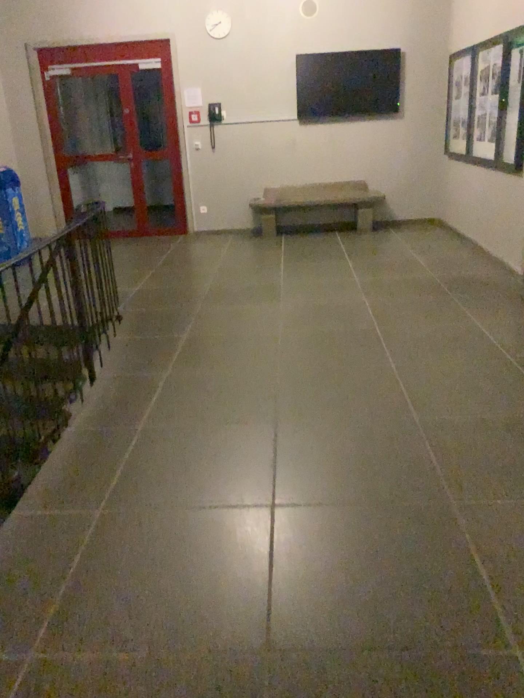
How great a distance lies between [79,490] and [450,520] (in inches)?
58.4

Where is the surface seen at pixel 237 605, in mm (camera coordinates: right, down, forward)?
(-72, 819, 1805)

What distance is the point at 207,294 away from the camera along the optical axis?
496 centimetres

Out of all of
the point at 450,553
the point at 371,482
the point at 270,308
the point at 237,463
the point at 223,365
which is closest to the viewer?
the point at 450,553

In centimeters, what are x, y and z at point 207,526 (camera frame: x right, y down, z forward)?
(-20, 69, 217)

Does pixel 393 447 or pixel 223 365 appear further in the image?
pixel 223 365

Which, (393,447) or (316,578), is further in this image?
(393,447)

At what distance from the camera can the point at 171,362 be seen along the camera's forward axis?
3.67 meters

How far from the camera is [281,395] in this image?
10.4 feet

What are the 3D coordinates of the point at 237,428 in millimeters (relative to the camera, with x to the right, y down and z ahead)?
(-114, 425, 2850)

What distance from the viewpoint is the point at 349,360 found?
3.57 metres

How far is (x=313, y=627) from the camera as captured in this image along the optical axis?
171 cm

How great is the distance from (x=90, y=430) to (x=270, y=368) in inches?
44.4

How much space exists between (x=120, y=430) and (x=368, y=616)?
1.58m

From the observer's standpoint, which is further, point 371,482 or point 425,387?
point 425,387

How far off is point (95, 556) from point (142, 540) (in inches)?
6.6

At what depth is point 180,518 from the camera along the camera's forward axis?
7.30 feet

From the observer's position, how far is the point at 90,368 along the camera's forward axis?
3.35 metres

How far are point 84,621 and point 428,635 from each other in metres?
1.03

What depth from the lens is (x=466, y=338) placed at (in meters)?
3.80

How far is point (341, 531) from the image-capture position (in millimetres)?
2094

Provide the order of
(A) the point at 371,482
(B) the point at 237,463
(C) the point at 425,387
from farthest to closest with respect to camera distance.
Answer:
(C) the point at 425,387 > (B) the point at 237,463 > (A) the point at 371,482

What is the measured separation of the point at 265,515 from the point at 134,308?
9.47 ft
